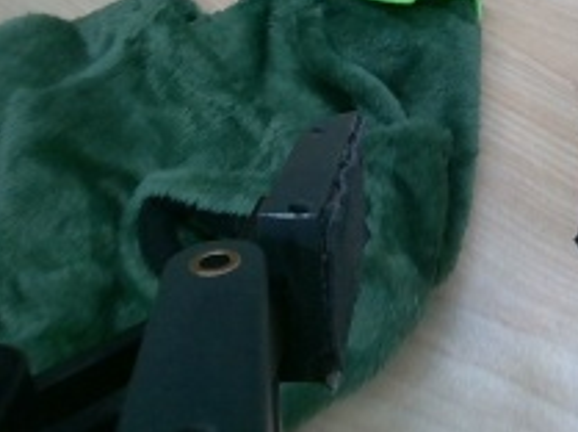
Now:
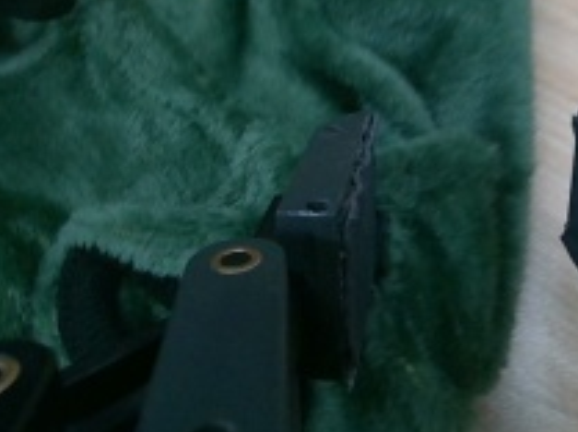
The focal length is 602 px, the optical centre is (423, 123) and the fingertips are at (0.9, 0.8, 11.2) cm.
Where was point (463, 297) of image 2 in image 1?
[423, 219]
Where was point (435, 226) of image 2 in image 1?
[406, 177]
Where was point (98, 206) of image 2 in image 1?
[163, 171]
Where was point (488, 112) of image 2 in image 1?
[446, 112]
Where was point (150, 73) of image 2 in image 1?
[197, 80]
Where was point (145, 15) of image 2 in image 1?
[192, 38]
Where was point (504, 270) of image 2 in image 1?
[453, 214]
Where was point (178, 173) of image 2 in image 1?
[219, 151]
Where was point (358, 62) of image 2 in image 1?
[354, 75]
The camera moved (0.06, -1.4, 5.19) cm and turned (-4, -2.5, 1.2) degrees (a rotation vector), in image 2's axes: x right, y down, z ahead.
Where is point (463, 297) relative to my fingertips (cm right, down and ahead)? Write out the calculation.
Same point in image 1: (423, 219)
Lens distortion: small
With the camera's turn undone = (423, 219) rotated by (4, 2.5, -1.2) degrees = (451, 176)
Shift in y = 176 - 297 = -121 px
Pixels from centre = 176 - 123 = 53 px
Depth = (focal length × move down - pixels from centre × move ahead) / shift = (602 × (-1.4) - 53 × 5.19) / (-121) = (-842.8 - 275.07) / (-121) = -1117.87 / (-121) = 9.2 cm
Right of the camera = (x - centre x) × depth / focal length = (463 - 423) × 9.2 / 602 = 0.6 cm
Down from the camera = (y - centre y) × depth / focal length = (297 - 123) × 9.2 / 602 = 2.7 cm
Offset = (right, down, depth) - fingertips = (0.6, 2.7, 9.2) - (0.9, 0.8, 11.2) = (-0.3, 1.9, -2.0) cm
Would closing now pinch that exact spot? maybe
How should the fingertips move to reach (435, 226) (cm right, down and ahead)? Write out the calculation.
Same point in image 1: (406, 177)
Lens distortion: small
With the camera's turn undone = (406, 177) rotated by (4, 2.5, -1.2) degrees = (433, 135)
Shift in y = 135 - 226 = -91 px
Pixels from centre = 135 - 123 = 12 px
Depth = (focal length × move down - pixels from centre × move ahead) / shift = (602 × (-1.4) - 12 × 5.19) / (-91) = (-842.8 - 62.28) / (-91) = -905.08 / (-91) = 9.9 cm
Right of the camera = (x - centre x) × depth / focal length = (435 - 423) × 9.9 / 602 = 0.2 cm
Down from the camera = (y - centre y) × depth / focal length = (226 - 123) × 9.9 / 602 = 1.7 cm
Offset = (right, down, depth) - fingertips = (0.2, 1.7, 9.9) - (0.9, 0.8, 11.2) = (-0.7, 0.9, -1.3) cm
Would closing now pinch that exact spot? yes
